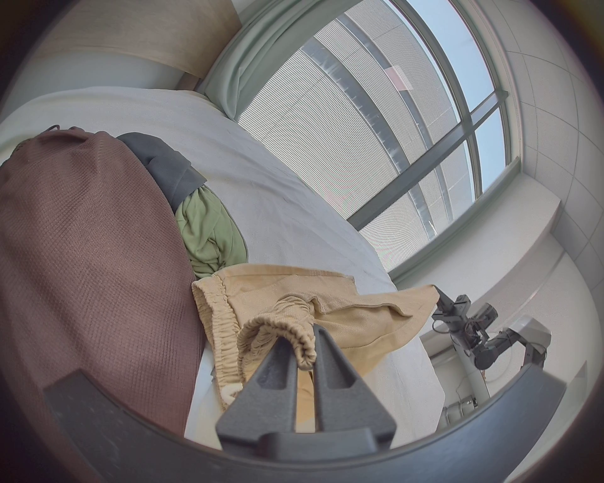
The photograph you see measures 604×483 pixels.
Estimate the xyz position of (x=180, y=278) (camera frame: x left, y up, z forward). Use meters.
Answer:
(0.115, -0.035, 0.130)

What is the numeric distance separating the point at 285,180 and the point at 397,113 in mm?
1150

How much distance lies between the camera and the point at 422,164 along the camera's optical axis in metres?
1.172

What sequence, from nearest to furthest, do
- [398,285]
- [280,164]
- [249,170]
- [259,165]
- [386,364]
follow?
[386,364] → [249,170] → [259,165] → [280,164] → [398,285]

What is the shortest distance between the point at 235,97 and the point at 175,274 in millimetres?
1020

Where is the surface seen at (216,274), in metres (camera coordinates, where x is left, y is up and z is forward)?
(0.095, -0.036, 0.166)

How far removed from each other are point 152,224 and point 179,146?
0.252 metres

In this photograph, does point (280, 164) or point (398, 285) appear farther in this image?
point (398, 285)

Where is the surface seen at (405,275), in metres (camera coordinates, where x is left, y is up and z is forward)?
(-1.377, -0.448, 1.902)

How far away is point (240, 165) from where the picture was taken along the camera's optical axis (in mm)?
430

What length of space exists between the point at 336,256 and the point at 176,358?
1.717 ft

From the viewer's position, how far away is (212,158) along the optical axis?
1.095ft

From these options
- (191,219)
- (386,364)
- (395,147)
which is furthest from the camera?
(395,147)

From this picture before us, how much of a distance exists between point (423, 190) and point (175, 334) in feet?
6.345

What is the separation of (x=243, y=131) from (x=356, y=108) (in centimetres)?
80.9

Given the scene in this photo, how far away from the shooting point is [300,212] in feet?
1.863

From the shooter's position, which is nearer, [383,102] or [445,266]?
[383,102]

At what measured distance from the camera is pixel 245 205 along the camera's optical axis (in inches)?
12.93

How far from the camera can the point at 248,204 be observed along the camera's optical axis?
343 mm

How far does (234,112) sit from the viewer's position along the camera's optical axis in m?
0.738

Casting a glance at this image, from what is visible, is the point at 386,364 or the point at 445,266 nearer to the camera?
the point at 386,364

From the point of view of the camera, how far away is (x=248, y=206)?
1.104 ft

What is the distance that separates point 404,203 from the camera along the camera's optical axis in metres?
1.428
